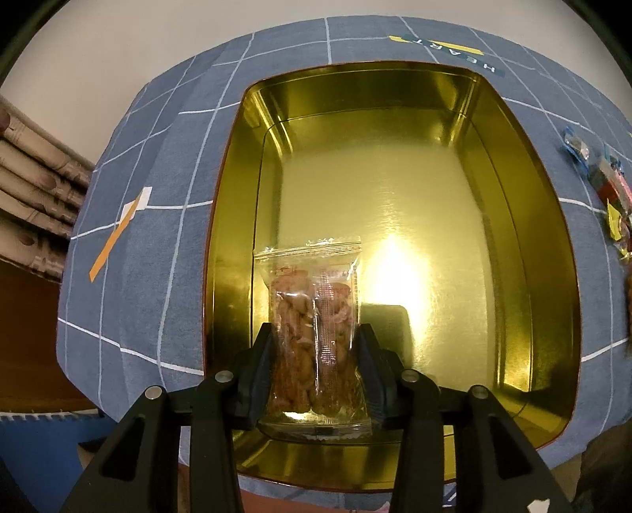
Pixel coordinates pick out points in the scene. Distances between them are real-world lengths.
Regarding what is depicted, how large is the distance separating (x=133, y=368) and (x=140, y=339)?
1.16 inches

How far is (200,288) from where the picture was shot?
0.155m

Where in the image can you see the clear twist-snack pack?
(314, 336)

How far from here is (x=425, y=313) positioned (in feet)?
0.413

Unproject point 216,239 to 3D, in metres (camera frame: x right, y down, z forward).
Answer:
(-0.046, -0.013, 0.107)

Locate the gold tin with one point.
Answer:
(525, 245)

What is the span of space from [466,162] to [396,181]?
0.198ft

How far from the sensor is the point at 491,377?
0.107 meters

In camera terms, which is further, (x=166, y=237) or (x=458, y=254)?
(x=166, y=237)

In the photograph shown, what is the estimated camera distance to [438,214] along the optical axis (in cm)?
13.6

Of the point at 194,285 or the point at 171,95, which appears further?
the point at 171,95

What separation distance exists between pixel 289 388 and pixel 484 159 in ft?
0.650

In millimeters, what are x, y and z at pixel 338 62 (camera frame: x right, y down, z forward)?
(25, -225, 195)

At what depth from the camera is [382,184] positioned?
0.147 meters

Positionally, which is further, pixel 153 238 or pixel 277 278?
pixel 153 238

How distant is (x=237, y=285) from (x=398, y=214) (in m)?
0.103

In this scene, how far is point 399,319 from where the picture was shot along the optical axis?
0.128m

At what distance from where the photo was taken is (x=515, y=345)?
0.349 feet

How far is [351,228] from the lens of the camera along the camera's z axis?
0.473 ft
